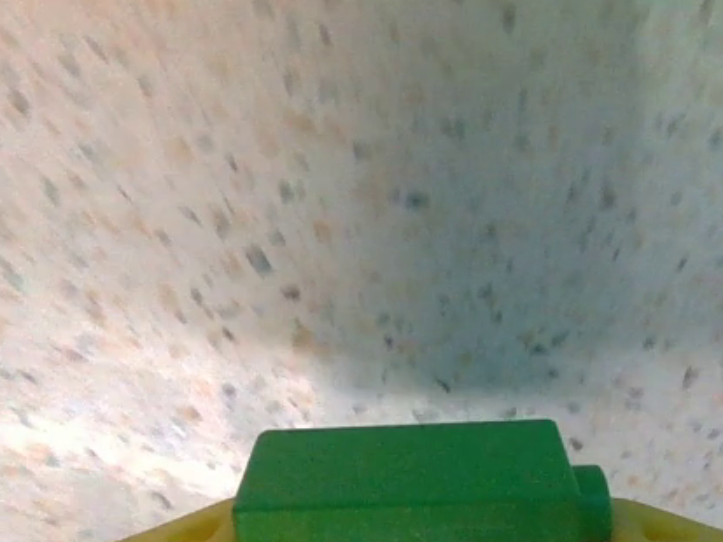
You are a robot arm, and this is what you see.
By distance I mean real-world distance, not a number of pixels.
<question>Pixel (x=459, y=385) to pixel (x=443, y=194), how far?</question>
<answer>1.3 inches</answer>
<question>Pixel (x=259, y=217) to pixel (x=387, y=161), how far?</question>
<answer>0.9 inches</answer>
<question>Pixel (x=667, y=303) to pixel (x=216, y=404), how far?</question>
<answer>3.2 inches</answer>
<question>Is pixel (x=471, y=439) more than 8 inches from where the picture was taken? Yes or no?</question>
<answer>no</answer>
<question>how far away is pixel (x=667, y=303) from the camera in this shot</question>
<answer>4.4 inches</answer>
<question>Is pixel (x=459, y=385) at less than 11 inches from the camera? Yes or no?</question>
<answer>yes</answer>
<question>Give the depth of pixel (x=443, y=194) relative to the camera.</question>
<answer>4.3 inches</answer>
